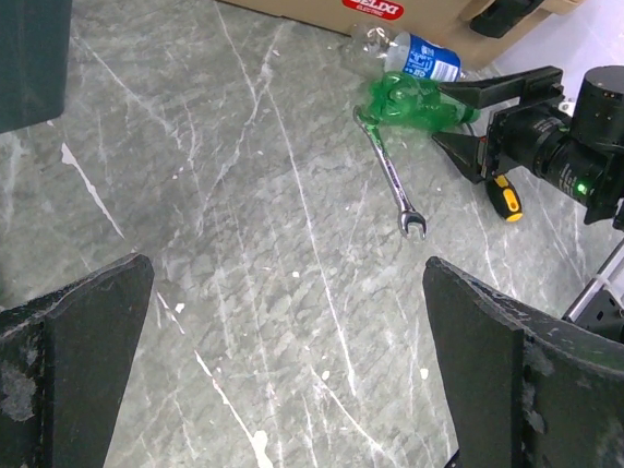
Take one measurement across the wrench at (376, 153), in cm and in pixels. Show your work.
Actual size ~ 15.3 cm
Endpoints: (354, 108), (412, 223)
Apparent size = sqrt((412 - 354)**2 + (223 - 108)**2) = 129 px
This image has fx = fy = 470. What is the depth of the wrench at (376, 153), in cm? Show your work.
Distance = focal length * actual size / apparent size = 470 * 15.3 / 129 = 55.7 cm
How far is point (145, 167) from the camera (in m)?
0.43
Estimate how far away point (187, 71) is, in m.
0.49
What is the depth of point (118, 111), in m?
0.44
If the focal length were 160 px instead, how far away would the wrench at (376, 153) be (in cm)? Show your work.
Distance = focal length * actual size / apparent size = 160 * 15.3 / 129 = 19.0 cm
